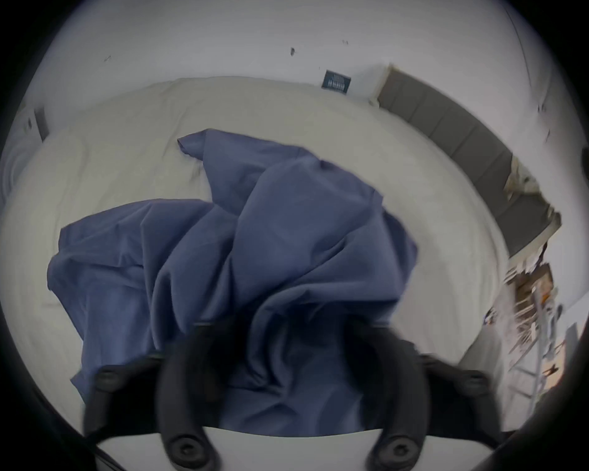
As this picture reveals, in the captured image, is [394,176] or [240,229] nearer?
[240,229]

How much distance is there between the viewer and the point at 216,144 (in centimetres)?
20.7

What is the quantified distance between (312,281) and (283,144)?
217mm

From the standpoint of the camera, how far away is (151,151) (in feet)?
0.607

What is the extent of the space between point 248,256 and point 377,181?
263mm

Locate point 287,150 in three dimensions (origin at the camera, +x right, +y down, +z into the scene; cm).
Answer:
(-1.0, -12.3, 23.5)

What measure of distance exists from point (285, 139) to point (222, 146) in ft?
0.361

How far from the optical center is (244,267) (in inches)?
3.89

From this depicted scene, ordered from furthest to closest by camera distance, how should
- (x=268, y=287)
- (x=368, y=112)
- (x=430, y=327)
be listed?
(x=368, y=112) → (x=430, y=327) → (x=268, y=287)

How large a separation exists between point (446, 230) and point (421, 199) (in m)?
0.083

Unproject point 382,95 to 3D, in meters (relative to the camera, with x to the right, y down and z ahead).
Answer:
(0.532, -0.848, 0.763)

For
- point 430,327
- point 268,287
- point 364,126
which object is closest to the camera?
point 268,287

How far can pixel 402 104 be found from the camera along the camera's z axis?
66.1 centimetres

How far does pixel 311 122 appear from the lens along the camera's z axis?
0.334 metres

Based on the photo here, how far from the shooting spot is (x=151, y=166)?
6.78 inches

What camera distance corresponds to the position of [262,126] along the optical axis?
0.276 m

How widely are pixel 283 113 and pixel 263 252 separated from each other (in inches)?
14.34

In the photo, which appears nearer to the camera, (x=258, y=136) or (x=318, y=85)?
(x=258, y=136)

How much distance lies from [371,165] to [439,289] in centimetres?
24.4

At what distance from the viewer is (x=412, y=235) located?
232mm

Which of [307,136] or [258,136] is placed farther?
[307,136]

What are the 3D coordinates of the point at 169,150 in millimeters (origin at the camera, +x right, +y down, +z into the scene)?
(-179, -122, 193)

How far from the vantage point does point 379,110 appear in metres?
0.673
